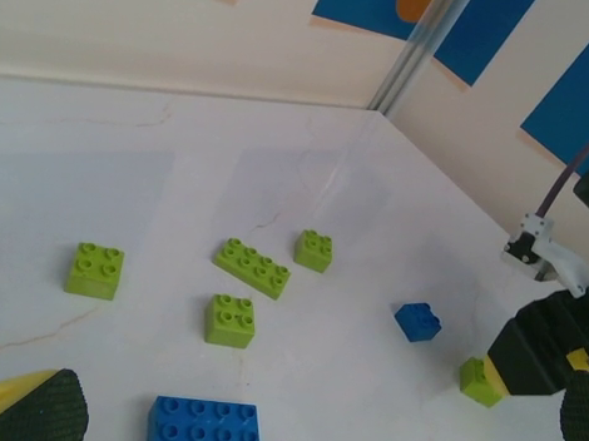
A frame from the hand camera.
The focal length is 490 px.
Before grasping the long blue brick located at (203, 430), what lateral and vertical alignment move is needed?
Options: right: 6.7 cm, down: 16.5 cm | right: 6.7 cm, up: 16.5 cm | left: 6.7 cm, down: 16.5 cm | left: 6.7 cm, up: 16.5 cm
left: 6.7 cm, down: 16.5 cm

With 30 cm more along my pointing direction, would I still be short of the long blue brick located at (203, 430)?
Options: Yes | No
No

